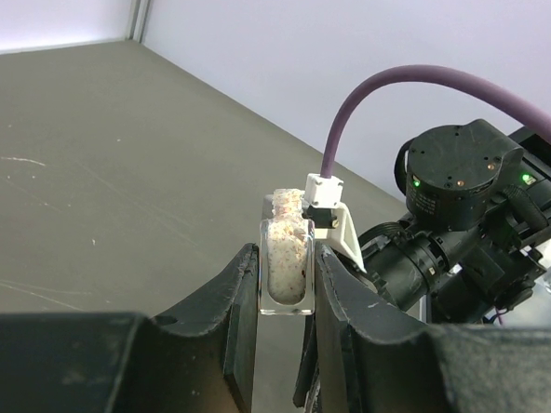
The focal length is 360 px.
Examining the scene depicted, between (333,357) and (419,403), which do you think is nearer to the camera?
(419,403)

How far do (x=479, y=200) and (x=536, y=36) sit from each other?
52.0 centimetres

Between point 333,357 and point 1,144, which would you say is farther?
point 1,144

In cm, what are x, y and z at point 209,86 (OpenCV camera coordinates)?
(-13.8, -25.2, 76.7)

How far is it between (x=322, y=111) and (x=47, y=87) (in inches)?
18.76

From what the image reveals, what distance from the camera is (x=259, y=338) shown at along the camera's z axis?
0.361 metres

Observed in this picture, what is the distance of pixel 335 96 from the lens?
0.717 meters

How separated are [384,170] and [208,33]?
465mm

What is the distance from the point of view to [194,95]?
706 millimetres

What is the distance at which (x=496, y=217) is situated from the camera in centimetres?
28.2

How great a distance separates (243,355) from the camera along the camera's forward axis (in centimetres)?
9.5

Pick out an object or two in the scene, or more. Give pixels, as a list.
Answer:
- small clear polish bottle (288, 262)

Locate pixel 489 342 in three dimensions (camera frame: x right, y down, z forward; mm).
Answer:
(19, 12, 31)

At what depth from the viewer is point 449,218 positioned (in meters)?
0.243

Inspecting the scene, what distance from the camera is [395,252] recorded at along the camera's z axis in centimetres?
27.4

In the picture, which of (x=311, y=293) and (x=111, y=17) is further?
(x=111, y=17)

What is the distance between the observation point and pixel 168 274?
373 millimetres

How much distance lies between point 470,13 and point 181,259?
595 mm
